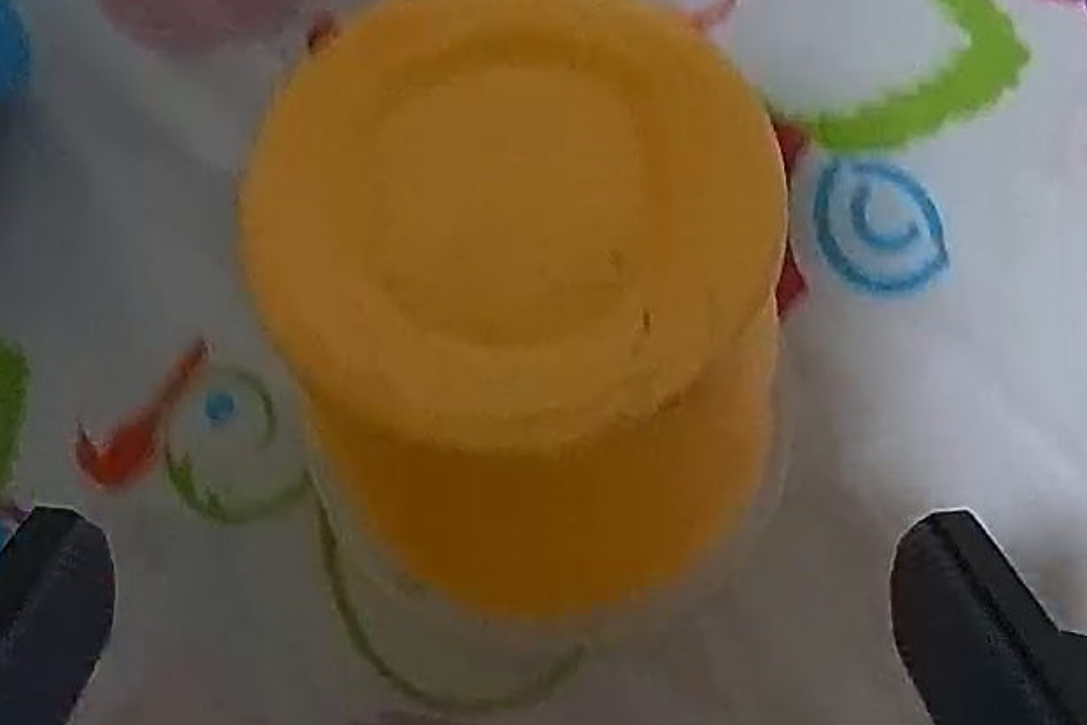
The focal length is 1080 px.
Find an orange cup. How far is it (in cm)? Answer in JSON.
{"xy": [522, 197], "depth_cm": 10.0}
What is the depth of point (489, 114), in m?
0.10
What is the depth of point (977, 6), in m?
0.20
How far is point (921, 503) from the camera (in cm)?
16.1
